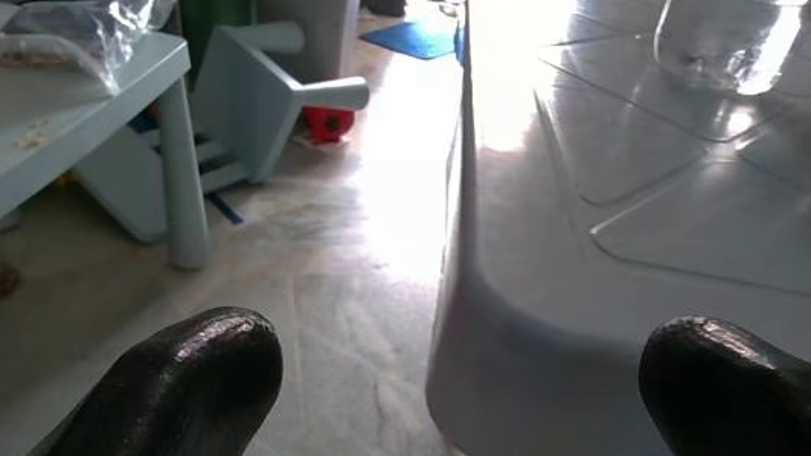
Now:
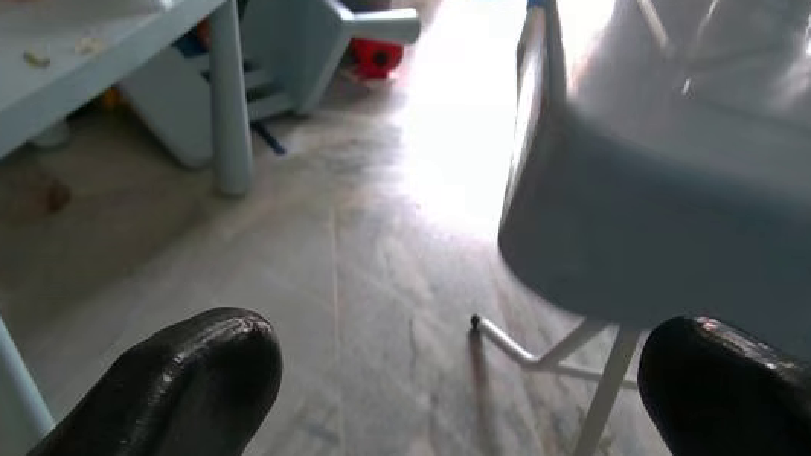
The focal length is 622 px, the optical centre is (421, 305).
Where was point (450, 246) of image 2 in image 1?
[411, 306]
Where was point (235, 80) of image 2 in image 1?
[187, 155]
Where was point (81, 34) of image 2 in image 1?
[26, 127]
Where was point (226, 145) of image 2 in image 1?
[180, 220]
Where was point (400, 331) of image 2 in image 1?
[365, 397]
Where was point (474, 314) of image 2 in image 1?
hidden
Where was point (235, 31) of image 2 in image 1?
[185, 108]
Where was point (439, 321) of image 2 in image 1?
[405, 382]
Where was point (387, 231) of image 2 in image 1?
[348, 294]
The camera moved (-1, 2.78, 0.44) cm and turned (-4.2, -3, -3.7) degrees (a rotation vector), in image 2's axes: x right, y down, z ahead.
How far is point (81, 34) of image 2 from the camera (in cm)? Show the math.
In image 1: (26, 127)
Lens distortion: small
Corrected for the turn = (26, 127) rotated by (4.2, 3, 3.7) degrees = (75, 59)
Parallax in y = 59 − 34 = 25 px
Pixels from centre = 59 − 305 = -246 px
Depth = (focal length × move down − pixels from centre × move ahead) / parallax = (622 × 2.78 − (-246) × 0.44) / 25 = (1729.16 − (-108.24)) / 25 = 1837.4 / 25 = 73.5 cm
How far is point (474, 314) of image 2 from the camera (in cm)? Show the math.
In image 1: hidden, so can't triangulate
Depth by eye ≈ 109.0 cm
